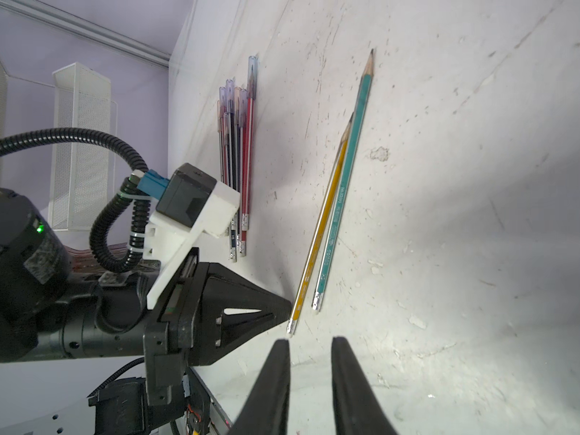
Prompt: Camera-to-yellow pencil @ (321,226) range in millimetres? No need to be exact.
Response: 199 millimeters

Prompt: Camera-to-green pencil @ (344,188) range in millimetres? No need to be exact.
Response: 177 millimeters

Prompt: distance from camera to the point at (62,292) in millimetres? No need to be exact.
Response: 177 millimeters

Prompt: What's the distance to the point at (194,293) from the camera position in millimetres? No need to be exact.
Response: 192 millimeters

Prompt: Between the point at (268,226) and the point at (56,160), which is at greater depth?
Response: the point at (56,160)

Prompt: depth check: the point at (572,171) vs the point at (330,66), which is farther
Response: the point at (330,66)

